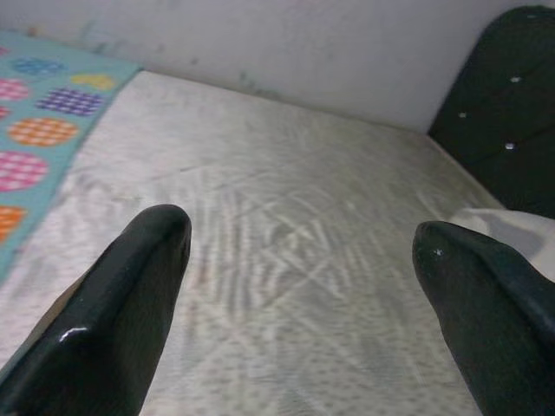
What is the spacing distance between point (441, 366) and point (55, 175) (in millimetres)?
754

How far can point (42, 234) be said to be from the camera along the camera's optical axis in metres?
0.546

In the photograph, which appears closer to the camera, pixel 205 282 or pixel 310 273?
pixel 205 282

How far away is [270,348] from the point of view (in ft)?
1.616

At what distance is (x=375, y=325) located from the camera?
22.91 inches

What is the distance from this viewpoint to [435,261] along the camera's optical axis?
0.291 ft

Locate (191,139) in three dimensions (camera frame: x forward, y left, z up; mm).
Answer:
(906, 228, 182)

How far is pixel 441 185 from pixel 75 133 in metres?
1.051

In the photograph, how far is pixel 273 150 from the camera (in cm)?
98.8

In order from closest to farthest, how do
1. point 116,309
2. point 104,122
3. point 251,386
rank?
point 116,309 < point 251,386 < point 104,122

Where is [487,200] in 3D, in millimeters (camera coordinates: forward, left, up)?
(1147, -682, 30)

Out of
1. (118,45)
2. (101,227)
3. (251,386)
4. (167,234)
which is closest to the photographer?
(167,234)

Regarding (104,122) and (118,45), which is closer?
(104,122)

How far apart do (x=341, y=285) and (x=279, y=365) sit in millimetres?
206

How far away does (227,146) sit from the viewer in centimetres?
92.7

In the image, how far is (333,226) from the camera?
77.3cm

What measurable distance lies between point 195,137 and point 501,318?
3.015 ft

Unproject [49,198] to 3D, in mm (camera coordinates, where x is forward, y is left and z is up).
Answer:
(609, 399, 19)

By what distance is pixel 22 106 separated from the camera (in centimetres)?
80.3

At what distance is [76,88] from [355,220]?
2.652 ft

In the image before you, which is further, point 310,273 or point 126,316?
point 310,273

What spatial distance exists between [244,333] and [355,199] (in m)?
0.505

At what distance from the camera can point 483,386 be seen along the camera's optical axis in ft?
0.233
